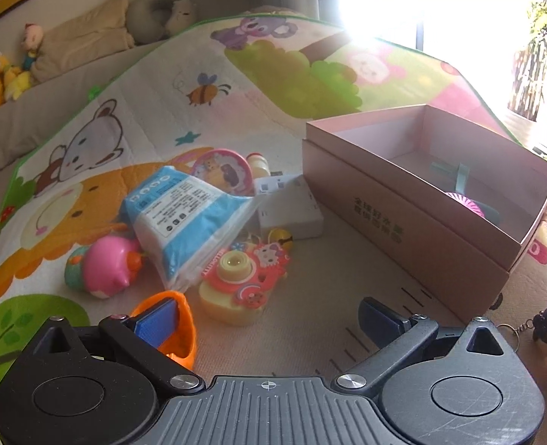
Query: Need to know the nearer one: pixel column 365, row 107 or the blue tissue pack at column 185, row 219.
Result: That would be the blue tissue pack at column 185, row 219.
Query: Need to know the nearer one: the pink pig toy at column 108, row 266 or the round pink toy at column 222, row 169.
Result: That would be the pink pig toy.
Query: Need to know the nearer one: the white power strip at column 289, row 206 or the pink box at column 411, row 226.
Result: That would be the pink box.
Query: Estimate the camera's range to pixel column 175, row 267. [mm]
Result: Maybe 171 mm.
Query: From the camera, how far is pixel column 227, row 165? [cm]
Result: Close to 23.7 cm.
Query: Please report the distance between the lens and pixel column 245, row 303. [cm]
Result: Depth: 15.2 cm.
